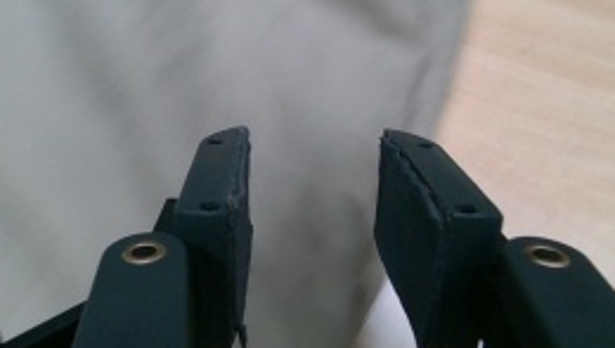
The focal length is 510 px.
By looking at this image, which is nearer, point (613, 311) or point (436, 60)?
point (613, 311)

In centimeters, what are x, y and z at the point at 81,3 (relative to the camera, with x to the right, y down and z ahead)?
(-8.0, -6.1, 17.5)

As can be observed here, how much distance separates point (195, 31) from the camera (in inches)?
6.72

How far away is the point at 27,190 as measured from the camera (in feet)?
0.46

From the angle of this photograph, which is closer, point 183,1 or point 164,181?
point 164,181

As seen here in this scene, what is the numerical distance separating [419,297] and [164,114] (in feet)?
0.33

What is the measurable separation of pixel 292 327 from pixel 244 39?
0.10 m

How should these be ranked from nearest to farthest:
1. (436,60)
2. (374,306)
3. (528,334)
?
(528,334) → (374,306) → (436,60)

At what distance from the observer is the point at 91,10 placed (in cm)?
17.3

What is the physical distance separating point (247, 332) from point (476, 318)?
2.43 inches

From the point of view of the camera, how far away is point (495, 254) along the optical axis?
3.10 inches

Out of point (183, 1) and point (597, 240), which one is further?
point (183, 1)

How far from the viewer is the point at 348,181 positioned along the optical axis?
14.7 centimetres

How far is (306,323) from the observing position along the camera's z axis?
0.13 m

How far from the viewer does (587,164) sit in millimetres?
154

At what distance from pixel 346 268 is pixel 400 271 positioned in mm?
40

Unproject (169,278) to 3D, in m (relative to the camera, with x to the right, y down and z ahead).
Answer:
(-0.018, 0.014, 0.067)

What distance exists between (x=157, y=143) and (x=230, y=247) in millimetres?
81

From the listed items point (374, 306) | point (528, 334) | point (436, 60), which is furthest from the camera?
point (436, 60)

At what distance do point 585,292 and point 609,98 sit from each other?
0.398 feet

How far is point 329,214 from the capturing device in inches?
5.58

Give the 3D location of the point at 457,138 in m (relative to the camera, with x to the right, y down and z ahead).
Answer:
(0.045, -0.011, 0.157)

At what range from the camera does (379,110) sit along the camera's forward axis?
16.0 cm
